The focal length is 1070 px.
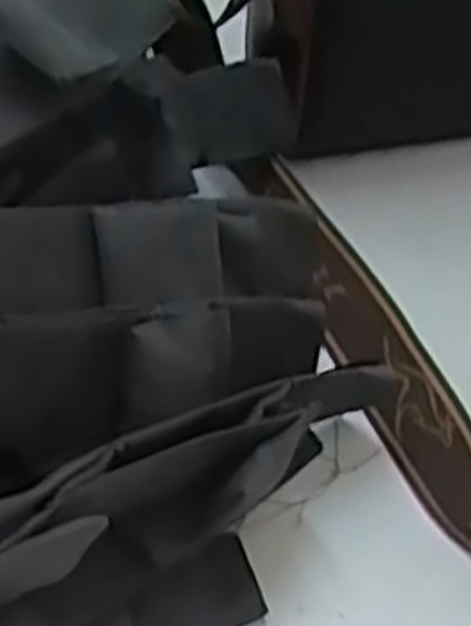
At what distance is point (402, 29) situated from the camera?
21.13 inches

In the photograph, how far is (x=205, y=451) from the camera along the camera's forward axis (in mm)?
364

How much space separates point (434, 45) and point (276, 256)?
0.517 feet

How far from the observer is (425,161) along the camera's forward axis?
596 mm

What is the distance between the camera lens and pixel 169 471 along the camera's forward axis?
35.8 centimetres

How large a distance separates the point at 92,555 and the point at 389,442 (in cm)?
14.3

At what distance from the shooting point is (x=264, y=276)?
0.462 meters

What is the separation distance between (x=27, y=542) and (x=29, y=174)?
0.165 metres

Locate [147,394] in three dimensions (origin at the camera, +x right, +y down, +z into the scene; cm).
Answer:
(-3.1, 2.9, 37.9)

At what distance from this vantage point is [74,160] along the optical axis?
0.430 meters

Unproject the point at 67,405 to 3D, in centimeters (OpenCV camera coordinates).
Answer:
(-5.9, 3.2, 37.2)

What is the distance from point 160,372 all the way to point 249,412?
3.5 centimetres

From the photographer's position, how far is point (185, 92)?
0.547 metres

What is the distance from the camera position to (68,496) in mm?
327

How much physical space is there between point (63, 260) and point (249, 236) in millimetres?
88

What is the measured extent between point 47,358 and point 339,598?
5.51 inches

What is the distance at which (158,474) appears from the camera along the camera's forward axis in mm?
355

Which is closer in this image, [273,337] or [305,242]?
[273,337]

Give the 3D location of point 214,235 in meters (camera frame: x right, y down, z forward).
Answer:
(-0.008, -0.029, 0.421)
